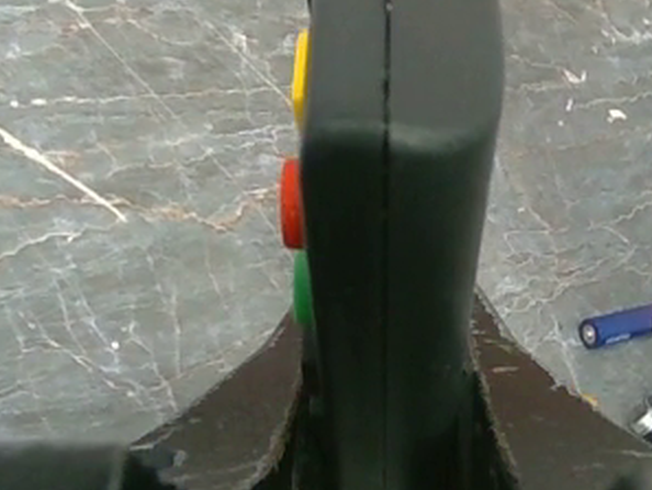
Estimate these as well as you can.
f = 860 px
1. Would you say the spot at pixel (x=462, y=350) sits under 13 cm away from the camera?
yes
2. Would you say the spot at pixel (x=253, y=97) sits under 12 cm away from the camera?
no
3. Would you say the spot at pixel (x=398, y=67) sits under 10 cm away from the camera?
yes
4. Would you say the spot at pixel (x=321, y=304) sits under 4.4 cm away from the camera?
no
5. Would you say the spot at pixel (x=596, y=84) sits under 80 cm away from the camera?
yes
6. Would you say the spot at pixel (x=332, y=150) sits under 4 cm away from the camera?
no
